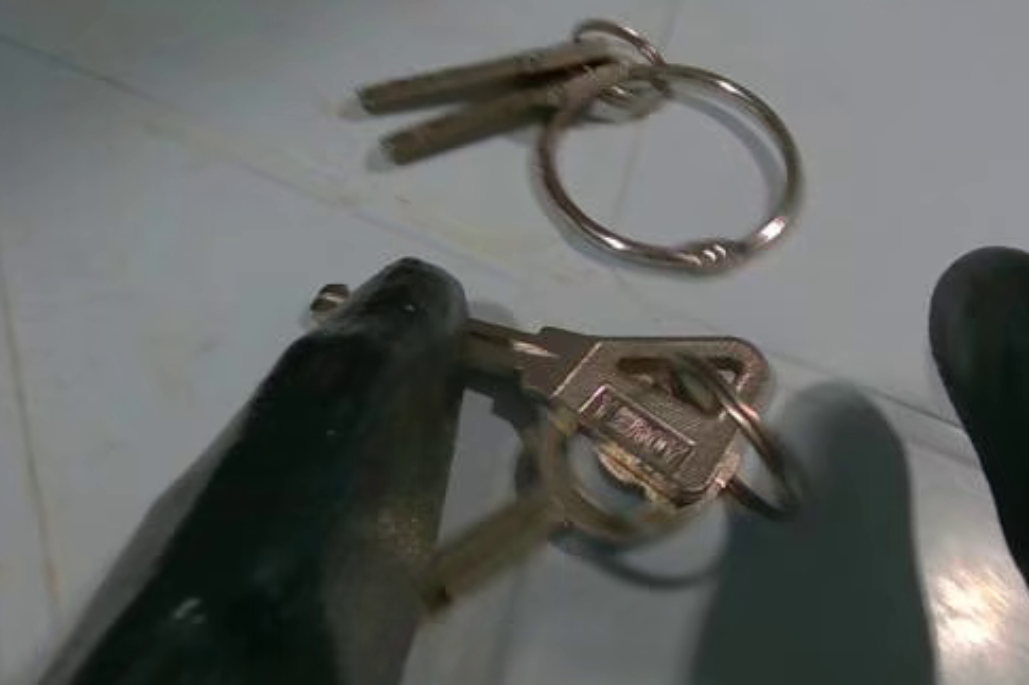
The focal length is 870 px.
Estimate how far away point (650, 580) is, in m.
0.097
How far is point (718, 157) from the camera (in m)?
0.142
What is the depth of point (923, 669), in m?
0.096
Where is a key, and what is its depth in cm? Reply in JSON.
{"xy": [514, 71], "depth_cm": 13.9}
